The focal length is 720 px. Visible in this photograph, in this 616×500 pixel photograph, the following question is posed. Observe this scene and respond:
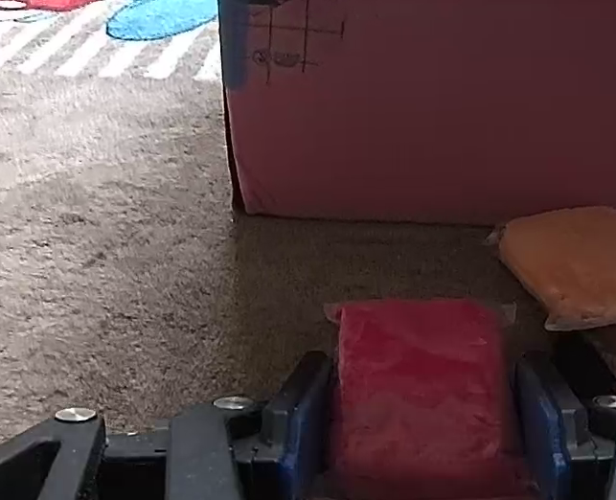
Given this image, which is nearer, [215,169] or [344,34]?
[344,34]

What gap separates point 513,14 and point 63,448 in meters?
0.146

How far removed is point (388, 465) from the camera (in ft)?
0.414

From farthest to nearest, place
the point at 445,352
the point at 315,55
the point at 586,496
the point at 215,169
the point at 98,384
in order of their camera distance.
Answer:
the point at 215,169 → the point at 315,55 → the point at 98,384 → the point at 445,352 → the point at 586,496

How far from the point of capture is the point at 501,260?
0.195 metres

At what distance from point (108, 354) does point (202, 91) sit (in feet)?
0.490

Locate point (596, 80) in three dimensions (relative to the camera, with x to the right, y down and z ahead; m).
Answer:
(0.077, -0.046, 0.179)

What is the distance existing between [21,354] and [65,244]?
46 mm

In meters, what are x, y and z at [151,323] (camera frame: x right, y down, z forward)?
(-0.041, 0.019, 0.182)

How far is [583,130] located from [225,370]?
11.7cm

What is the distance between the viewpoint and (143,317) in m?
0.184

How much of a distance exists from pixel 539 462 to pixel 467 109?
11.2cm

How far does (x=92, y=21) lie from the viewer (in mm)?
369

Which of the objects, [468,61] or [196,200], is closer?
[468,61]

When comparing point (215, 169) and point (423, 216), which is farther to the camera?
point (215, 169)

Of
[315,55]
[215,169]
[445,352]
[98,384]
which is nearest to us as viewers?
[445,352]

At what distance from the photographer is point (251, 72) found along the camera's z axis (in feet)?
0.636

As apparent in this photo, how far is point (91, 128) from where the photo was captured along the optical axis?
26.9cm

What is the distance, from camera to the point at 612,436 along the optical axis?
9.9 centimetres

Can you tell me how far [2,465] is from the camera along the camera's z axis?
0.287 feet

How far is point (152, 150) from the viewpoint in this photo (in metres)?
0.253

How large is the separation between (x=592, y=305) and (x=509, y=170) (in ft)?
0.191

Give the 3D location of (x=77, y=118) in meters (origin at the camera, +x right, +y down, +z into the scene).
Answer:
(-0.094, -0.051, 0.277)
